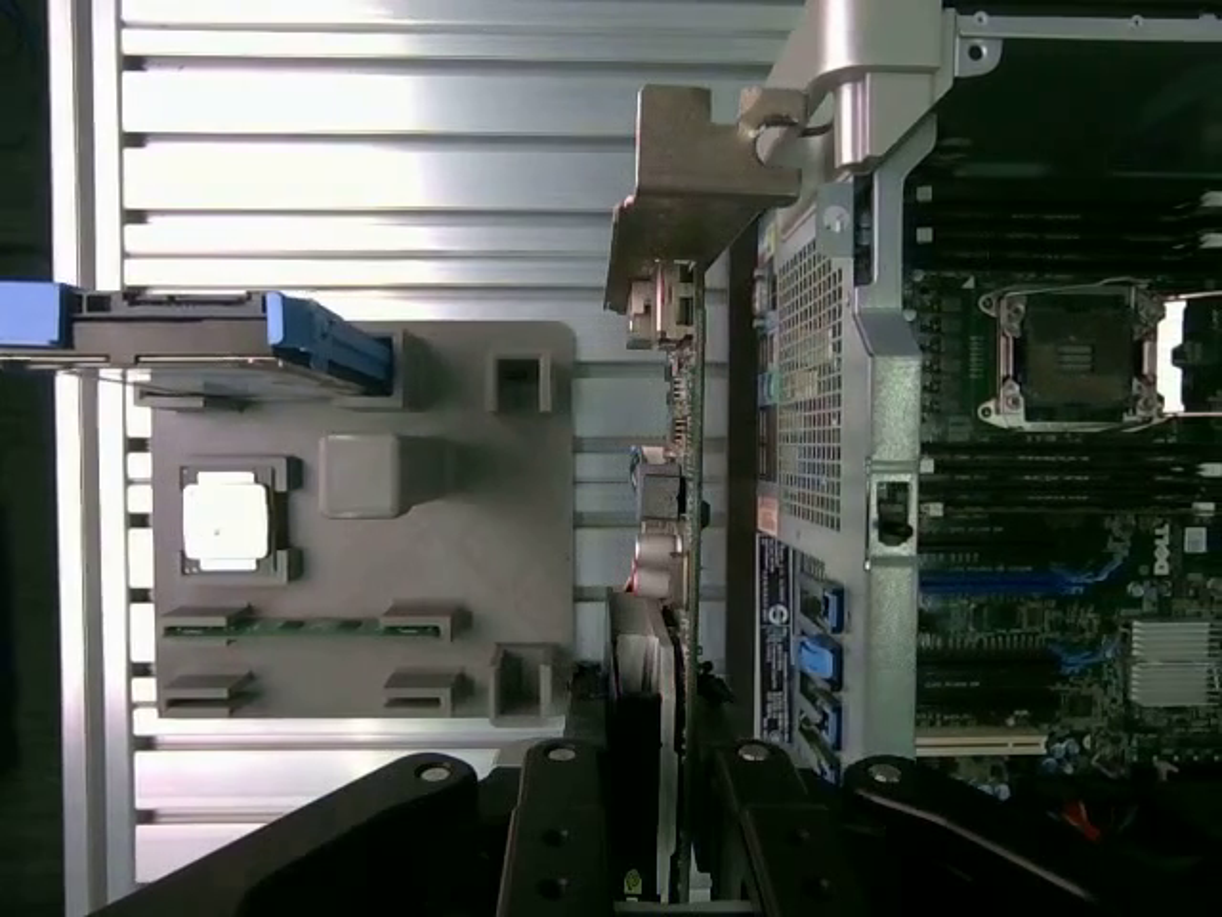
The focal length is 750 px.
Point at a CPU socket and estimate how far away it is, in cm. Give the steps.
Pixel: (1075, 344)
Edge pixels: (997, 357), (1156, 357)
Size in the image = 1156 - 997 = 159 px
Real size ≈ 8.1 cm
Depth = focal length · real size / size in the image = 750 · 8.1 / 159 = 38.2 cm
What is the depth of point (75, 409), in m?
0.39
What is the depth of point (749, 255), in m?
0.38
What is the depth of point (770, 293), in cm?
35.9
